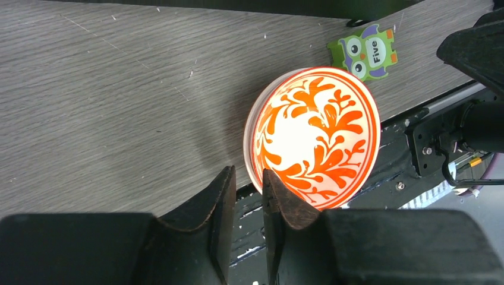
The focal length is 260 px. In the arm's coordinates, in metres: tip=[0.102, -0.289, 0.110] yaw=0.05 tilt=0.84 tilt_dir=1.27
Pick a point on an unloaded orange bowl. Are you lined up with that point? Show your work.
Unloaded orange bowl: pixel (312, 136)
Going straight down, the gripper lands at: (211, 153)
Gap right in the image ≈ 0.088 m
Gap up in the image ≈ 0.016 m
Image right, in the arm's axes = (cos(yaw), sin(yaw)) = (cos(0.05), sin(0.05)) = (0.999, 0.050)
Image up, in the arm's axes = (-sin(yaw), cos(yaw)) = (-0.050, 0.999)
Move = gap right * image right + gap up * image up = 0.088 * (0.999, 0.050) + 0.016 * (-0.050, 0.999) = (0.087, 0.020) m
Target = tip + move = (0.102, -0.289) + (0.087, 0.020) = (0.189, -0.269) m
Length of the move = sqrt(0.087^2 + 0.020^2) = 0.089 m
Lined up (within 0.02 m)? 0.089 >= 0.02, so no
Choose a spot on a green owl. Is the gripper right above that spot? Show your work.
Green owl: pixel (364, 54)
Going straight down, the gripper lands at: (211, 153)
Gap right in the image ≈ 0.151 m
Gap up in the image ≈ 0.097 m
Image right, in the arm's axes = (cos(yaw), sin(yaw)) = (cos(0.05), sin(0.05)) = (0.999, 0.050)
Image up, in the arm's axes = (-sin(yaw), cos(yaw)) = (-0.050, 0.999)
Move = gap right * image right + gap up * image up = 0.151 * (0.999, 0.050) + 0.097 * (-0.050, 0.999) = (0.146, 0.104) m
Target = tip + move = (0.102, -0.289) + (0.146, 0.104) = (0.248, -0.185) m
Length of the move = sqrt(0.146^2 + 0.104^2) = 0.179 m
Lined up (within 0.02 m)? 0.179 >= 0.02, so no
